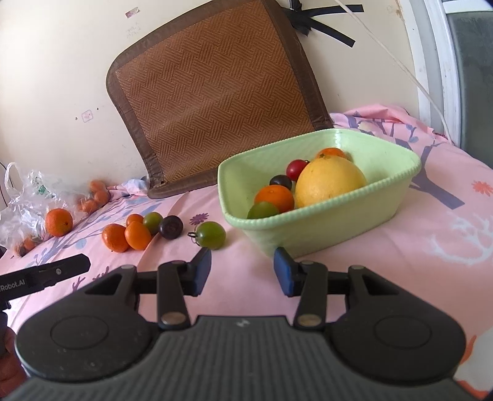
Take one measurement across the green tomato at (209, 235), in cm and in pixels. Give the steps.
True size ≈ 2.9 cm
Edges: (195, 235), (226, 235)
Size in the image = 226 - 195 = 31 px
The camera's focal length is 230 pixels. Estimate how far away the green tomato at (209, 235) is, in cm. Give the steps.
Depth = focal length × true size / size in the image = 230 × 2.9 / 31 = 21.5 cm
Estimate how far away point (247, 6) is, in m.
0.310
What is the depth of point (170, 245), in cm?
24.9
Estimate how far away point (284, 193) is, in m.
0.210
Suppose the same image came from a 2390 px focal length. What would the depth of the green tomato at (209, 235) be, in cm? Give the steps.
Depth = focal length × true size / size in the image = 2390 × 2.9 / 31 = 223.6 cm
